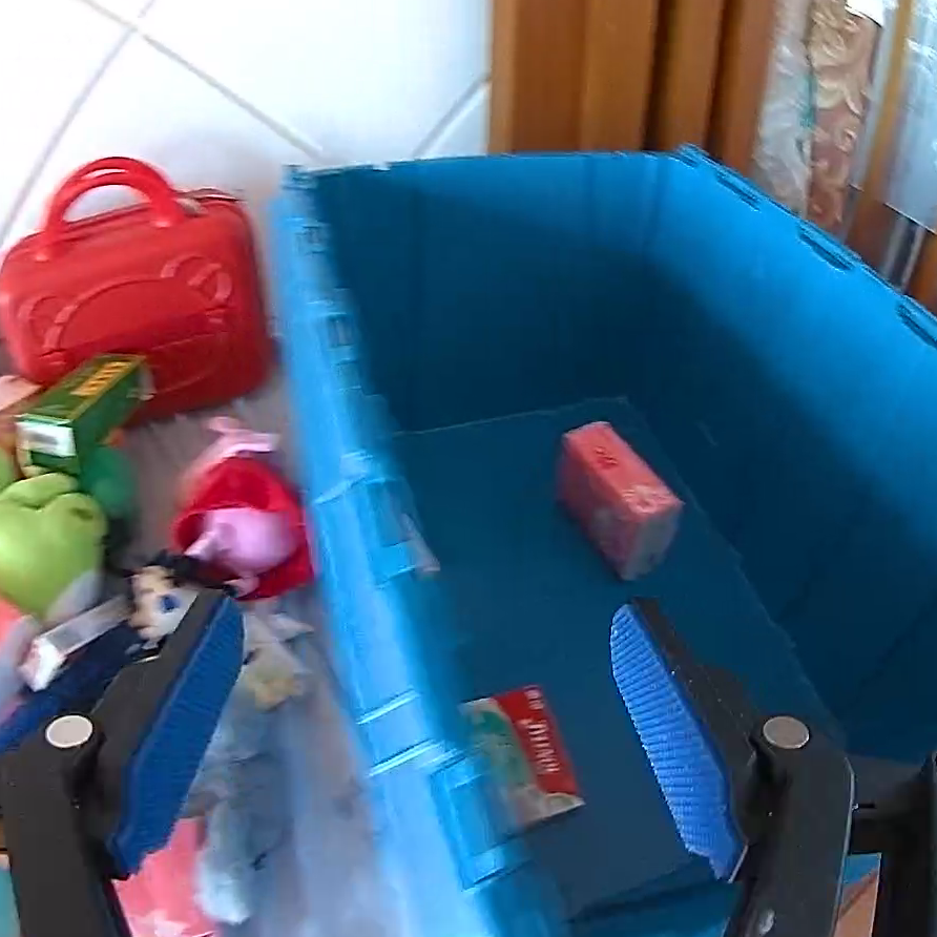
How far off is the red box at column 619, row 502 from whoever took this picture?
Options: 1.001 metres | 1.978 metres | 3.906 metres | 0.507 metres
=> 0.507 metres
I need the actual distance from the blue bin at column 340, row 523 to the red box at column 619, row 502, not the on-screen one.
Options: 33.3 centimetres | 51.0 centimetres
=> 33.3 centimetres
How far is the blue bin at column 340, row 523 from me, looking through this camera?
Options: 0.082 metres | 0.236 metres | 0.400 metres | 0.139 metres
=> 0.236 metres
